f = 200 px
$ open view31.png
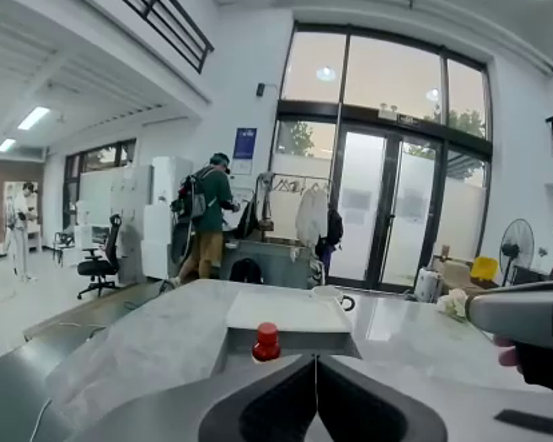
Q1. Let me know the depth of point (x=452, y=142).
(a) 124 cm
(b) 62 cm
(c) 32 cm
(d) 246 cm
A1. d

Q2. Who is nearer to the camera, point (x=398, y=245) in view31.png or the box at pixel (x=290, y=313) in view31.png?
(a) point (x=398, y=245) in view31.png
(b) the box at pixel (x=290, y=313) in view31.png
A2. b

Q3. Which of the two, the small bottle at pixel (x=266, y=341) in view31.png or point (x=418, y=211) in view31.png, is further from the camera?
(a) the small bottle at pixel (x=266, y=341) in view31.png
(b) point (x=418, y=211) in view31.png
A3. b

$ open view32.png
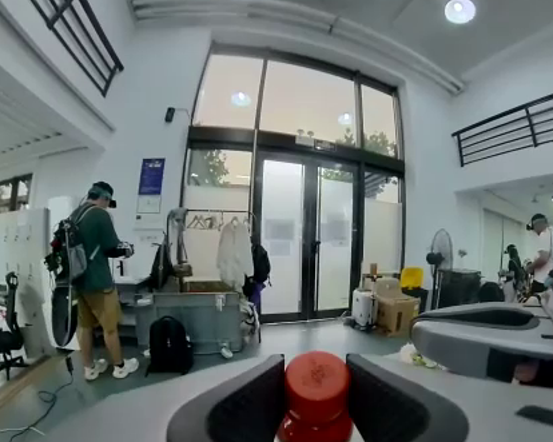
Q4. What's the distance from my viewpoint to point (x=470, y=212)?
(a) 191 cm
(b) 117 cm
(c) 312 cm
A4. c

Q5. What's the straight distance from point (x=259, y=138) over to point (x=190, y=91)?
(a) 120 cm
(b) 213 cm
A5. a

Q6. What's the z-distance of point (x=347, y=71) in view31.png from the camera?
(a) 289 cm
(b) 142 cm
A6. a

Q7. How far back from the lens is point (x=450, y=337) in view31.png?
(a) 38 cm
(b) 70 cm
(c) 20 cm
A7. a

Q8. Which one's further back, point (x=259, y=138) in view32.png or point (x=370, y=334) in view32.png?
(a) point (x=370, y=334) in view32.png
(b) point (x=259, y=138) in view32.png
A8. b

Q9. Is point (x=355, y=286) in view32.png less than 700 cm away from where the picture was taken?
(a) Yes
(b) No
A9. a

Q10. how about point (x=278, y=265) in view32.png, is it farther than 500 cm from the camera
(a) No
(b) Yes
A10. a

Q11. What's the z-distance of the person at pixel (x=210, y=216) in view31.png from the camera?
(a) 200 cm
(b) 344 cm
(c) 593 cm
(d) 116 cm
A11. a

